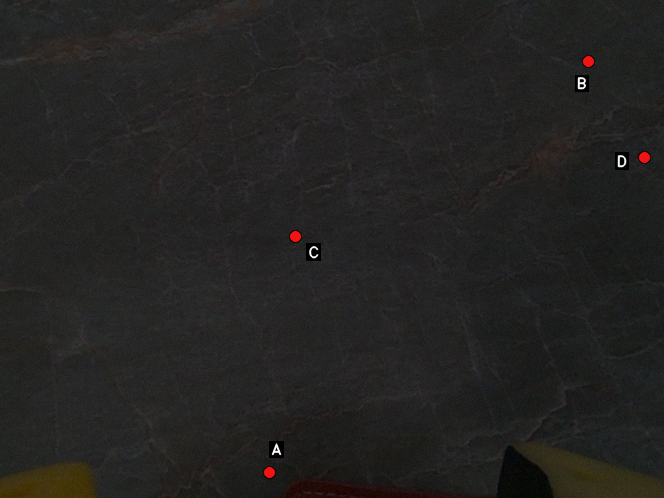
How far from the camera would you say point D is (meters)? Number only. 0.187
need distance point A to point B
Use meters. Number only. 0.166
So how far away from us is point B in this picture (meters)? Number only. 0.197
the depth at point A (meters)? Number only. 0.154
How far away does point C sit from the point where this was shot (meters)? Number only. 0.174
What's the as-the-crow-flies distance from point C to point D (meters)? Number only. 0.113
